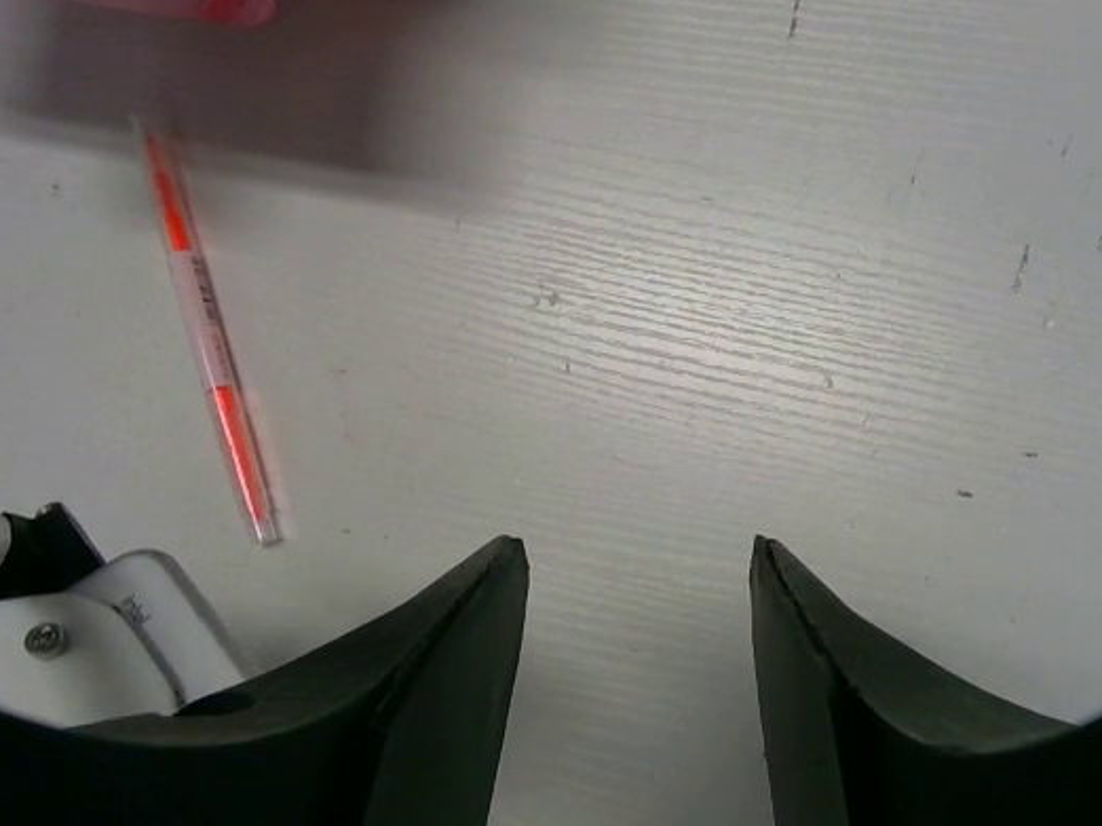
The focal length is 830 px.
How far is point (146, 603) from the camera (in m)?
0.136
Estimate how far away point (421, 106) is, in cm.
27.1
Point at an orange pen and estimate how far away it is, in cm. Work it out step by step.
Location: (191, 275)
Edges: (148, 127), (267, 543)
Size in pixels = sqrt((267 - 148)^2 + (543 - 127)^2) = 433 px
Physical size: about 15.2 cm
Distance from the camera = focal length * physical size / size in pixels = 830 * 15.2 / 433 = 29.1 cm
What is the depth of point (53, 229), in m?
0.290
